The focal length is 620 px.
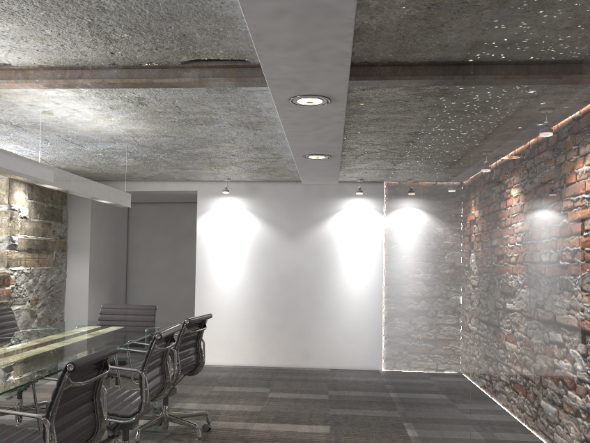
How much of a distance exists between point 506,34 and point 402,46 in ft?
1.98

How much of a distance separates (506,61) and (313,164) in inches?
118

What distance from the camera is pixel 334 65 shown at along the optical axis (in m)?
2.55

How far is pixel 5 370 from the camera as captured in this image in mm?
2674

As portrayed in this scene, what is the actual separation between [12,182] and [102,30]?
13.3 ft

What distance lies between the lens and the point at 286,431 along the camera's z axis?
4375 millimetres

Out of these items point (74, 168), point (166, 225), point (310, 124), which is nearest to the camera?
point (310, 124)

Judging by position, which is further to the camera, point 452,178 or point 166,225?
point 166,225

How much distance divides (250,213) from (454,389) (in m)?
4.53

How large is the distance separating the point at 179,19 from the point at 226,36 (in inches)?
9.7

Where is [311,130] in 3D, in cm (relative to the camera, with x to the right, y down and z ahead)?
(10, -56, 378)

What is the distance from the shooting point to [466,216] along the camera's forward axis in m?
2.78

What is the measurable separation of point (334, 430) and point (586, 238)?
332 centimetres

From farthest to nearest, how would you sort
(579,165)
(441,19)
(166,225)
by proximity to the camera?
1. (166,225)
2. (441,19)
3. (579,165)

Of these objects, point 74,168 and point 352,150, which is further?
point 74,168

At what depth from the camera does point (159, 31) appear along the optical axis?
257 centimetres

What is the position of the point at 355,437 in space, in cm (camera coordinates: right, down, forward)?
(42, 150, 426)

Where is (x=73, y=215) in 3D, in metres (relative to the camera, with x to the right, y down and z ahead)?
(-2.66, -0.08, 7.34)

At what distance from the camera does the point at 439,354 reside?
3398 mm

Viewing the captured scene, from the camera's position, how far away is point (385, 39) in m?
2.64

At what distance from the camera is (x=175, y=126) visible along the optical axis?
4361mm

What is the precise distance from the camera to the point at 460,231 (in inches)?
114

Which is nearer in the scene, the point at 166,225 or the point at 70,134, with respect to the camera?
the point at 70,134
